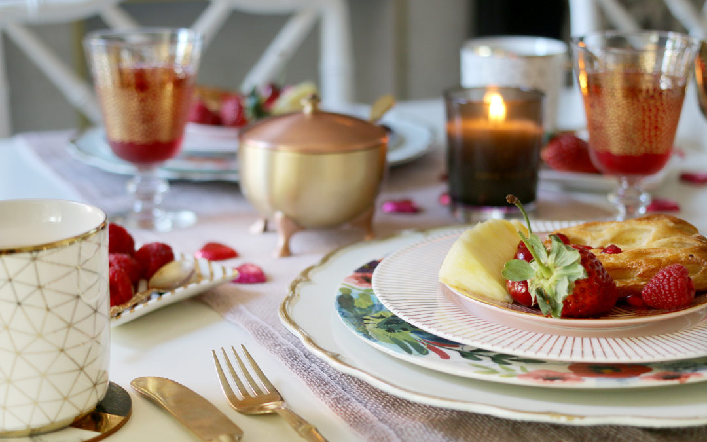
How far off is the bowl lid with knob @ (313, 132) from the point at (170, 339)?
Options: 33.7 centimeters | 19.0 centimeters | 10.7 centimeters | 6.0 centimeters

19.0 centimeters

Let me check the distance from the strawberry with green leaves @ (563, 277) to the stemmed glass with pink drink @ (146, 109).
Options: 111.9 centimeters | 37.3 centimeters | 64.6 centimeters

37.3 centimeters

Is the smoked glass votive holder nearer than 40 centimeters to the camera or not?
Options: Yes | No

No

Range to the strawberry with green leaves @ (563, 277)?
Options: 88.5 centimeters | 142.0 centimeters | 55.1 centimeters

55.1 centimeters

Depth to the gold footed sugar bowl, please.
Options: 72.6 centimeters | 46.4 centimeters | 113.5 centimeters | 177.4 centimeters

72.6 centimeters

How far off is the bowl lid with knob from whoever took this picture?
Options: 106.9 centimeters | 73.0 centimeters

73.0 centimeters

